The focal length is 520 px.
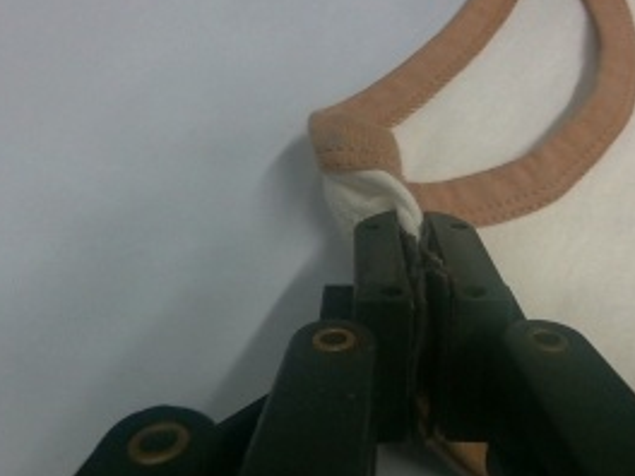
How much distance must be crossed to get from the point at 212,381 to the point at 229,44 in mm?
84

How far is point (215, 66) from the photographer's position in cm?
13.4

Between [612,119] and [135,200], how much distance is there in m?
0.116

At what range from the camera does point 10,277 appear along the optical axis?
0.113 meters

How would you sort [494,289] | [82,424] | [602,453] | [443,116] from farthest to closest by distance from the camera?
[443,116] > [82,424] > [494,289] > [602,453]

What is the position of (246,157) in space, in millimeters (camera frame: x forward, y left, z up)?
(123, 16, 19)

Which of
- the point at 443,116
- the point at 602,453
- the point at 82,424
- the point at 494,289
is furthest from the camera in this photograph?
the point at 443,116

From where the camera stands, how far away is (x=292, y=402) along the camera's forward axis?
0.061m

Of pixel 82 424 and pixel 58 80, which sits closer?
pixel 82 424

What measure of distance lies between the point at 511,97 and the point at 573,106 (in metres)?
0.016

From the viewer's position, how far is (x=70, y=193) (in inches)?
4.75

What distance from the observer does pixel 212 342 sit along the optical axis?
0.107m

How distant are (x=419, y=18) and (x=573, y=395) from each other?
0.366ft

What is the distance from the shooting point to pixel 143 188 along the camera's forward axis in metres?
0.121

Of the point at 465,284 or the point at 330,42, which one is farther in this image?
the point at 330,42

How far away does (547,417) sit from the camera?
5.7 cm

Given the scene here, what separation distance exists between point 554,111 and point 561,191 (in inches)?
0.90

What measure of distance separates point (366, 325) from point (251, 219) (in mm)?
49

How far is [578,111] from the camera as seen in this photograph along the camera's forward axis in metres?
0.126

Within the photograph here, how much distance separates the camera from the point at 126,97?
130mm

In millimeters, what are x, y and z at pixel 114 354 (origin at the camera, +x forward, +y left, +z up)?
(107, 40, -23)

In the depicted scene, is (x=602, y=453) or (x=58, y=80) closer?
(x=602, y=453)

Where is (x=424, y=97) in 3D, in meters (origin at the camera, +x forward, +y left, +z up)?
(0.129, -0.027, 0.035)
